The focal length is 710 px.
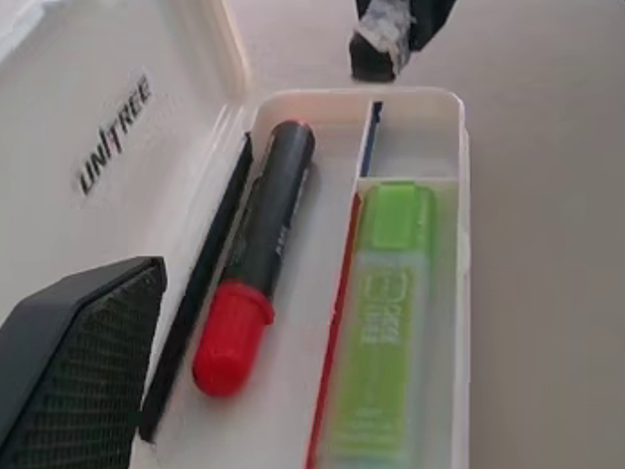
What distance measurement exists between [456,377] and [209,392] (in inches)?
2.74

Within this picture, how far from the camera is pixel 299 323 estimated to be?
0.724 feet

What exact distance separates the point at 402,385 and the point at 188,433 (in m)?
0.060

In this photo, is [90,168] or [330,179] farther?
[330,179]

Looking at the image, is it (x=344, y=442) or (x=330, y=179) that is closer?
(x=344, y=442)

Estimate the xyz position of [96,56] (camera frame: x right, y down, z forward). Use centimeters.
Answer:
(-6.1, -5.0, 20.6)

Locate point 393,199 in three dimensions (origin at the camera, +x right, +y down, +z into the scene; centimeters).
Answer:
(2.8, -1.2, 24.4)

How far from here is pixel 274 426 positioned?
191mm

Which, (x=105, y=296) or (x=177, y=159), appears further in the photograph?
(x=177, y=159)

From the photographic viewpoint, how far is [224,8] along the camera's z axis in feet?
0.935

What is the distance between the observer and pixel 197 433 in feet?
0.636

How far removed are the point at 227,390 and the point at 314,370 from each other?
0.082 feet

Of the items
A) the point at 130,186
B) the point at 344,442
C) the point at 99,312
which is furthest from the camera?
the point at 130,186

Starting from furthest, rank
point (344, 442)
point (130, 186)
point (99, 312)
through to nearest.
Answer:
1. point (130, 186)
2. point (344, 442)
3. point (99, 312)

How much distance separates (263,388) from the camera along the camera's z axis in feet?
0.666

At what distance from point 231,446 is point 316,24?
0.812 ft

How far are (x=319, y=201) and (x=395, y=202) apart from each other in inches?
1.30

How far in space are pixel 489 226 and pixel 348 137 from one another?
79 mm

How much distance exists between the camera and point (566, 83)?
11.74 inches

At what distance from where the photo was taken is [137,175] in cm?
23.3

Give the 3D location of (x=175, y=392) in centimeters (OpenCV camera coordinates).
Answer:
(-3.9, 4.5, 20.6)

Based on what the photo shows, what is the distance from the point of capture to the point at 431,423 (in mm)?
182

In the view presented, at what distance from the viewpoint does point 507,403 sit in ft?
0.613
